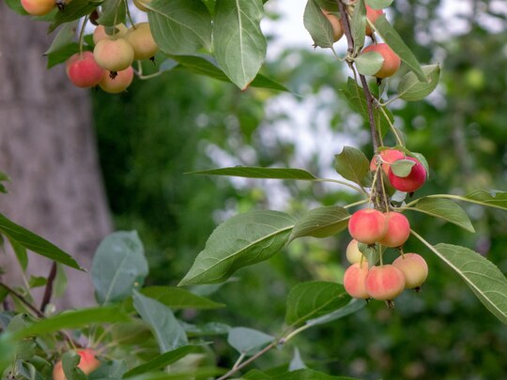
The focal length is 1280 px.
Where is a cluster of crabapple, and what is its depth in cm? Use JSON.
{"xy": [384, 237], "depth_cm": 64.7}
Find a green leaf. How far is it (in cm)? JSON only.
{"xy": [259, 173], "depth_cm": 69.7}
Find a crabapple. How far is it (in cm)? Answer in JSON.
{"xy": [83, 365], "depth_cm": 79.6}
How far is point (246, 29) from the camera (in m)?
0.662
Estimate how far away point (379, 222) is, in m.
0.644
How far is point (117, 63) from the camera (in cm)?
68.5
